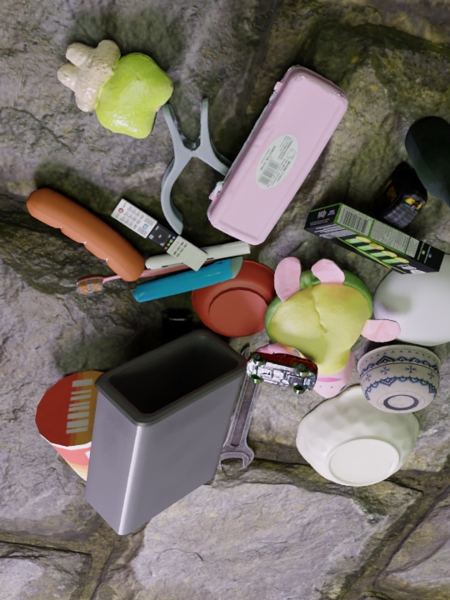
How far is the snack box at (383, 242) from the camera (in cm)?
91.0
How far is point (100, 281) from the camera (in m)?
0.961
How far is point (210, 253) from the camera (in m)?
0.941
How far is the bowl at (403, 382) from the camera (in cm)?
105.3
